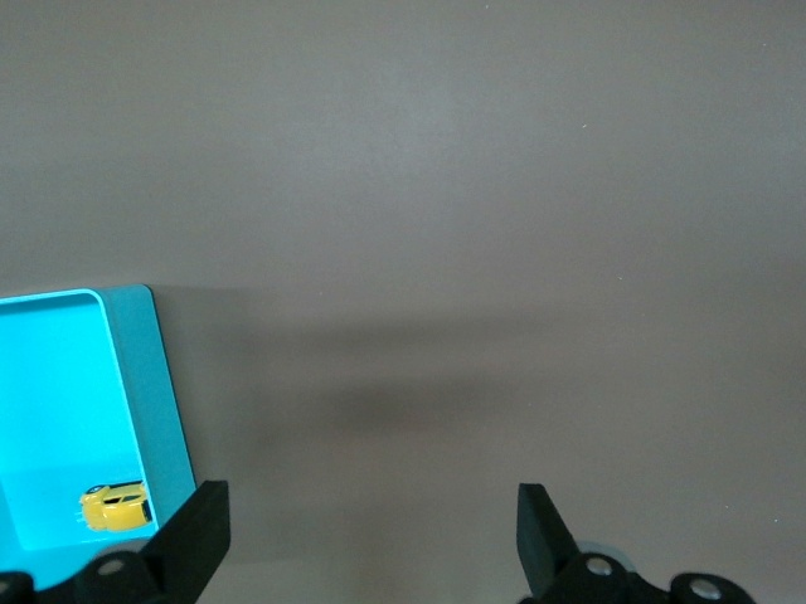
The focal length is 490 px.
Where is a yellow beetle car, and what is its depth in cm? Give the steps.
Position in the image: (110, 506)
Edge pixels: (113, 484), (118, 529)
Size in the image = sqrt((118 - 113)^2 + (529 - 484)^2) = 45 px
Real size ≈ 5.0 cm
Depth = focal length * real size / size in the image = 490 * 5.0 / 45 = 54.4 cm
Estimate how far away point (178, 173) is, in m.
0.511
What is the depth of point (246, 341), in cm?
54.5
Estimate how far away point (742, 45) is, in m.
0.493
